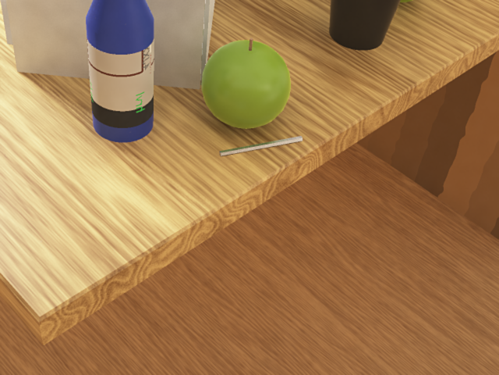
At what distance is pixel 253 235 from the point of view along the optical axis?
5.381 ft

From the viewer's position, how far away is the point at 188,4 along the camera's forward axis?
0.576m

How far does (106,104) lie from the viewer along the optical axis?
551 mm

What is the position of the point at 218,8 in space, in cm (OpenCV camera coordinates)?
(-3.1, -18.0, 73.2)

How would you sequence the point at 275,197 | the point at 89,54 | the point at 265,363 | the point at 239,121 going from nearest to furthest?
the point at 89,54 < the point at 239,121 < the point at 265,363 < the point at 275,197

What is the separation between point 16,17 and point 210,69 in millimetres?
166

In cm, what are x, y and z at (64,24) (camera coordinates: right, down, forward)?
(-15.2, -13.3, 59.3)

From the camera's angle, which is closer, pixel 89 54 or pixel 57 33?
pixel 89 54

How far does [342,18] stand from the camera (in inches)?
26.92

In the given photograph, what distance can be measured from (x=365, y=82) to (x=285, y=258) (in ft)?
3.180

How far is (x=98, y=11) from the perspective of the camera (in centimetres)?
50.5

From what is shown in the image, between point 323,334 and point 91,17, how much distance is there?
107.7 centimetres

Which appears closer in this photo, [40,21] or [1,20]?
[40,21]

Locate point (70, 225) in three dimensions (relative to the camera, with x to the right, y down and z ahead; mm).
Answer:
(-126, 27, 510)

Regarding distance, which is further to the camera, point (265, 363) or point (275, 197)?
point (275, 197)

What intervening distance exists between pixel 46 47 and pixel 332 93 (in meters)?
0.251

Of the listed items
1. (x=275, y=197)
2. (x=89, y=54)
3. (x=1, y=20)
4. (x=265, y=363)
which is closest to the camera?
(x=89, y=54)

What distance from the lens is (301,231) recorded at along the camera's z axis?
1663 millimetres

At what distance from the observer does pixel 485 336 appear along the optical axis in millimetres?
1504

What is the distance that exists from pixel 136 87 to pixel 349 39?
24.6 cm

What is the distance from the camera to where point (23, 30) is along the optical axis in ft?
1.964

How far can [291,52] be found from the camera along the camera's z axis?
2.261 ft

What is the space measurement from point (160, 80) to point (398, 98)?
0.216 m
